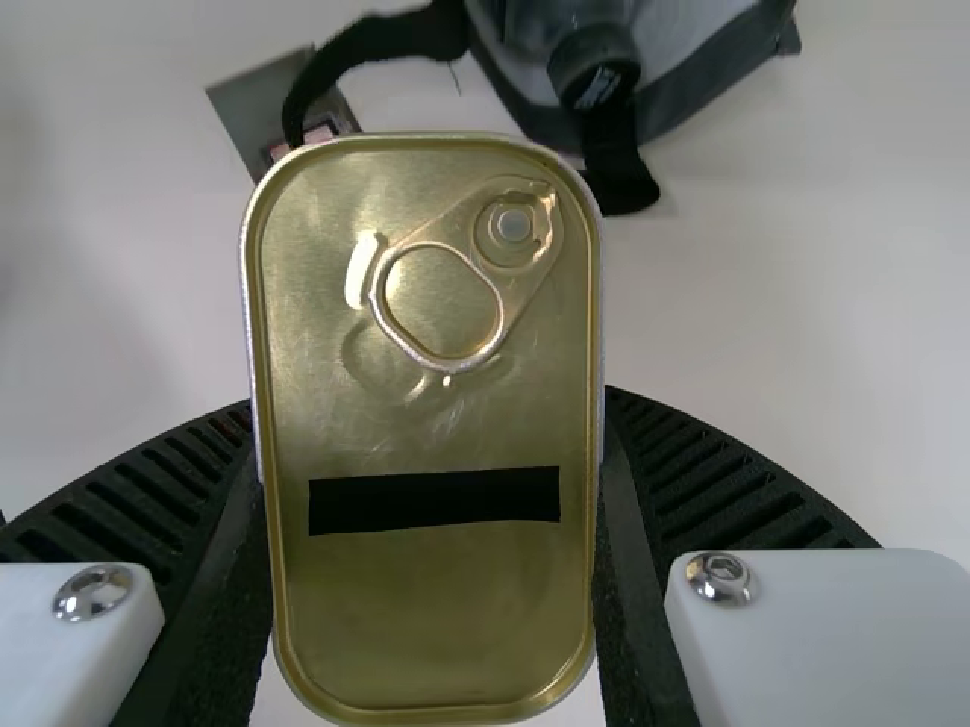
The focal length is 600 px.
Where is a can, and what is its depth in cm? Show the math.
Position in the image: (422, 265)
Opposite edges: (257, 431), (599, 427)
Size in the image = sqrt((599 - 257)**2 + (431 - 427)**2) = 342 px
Real size ~ 5.4 cm
Distance from the camera = focal length * real size / size in the image = 600 * 5.4 / 342 = 9.5 cm
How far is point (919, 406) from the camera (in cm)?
28.8
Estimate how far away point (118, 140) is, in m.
0.287
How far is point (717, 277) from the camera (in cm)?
29.5
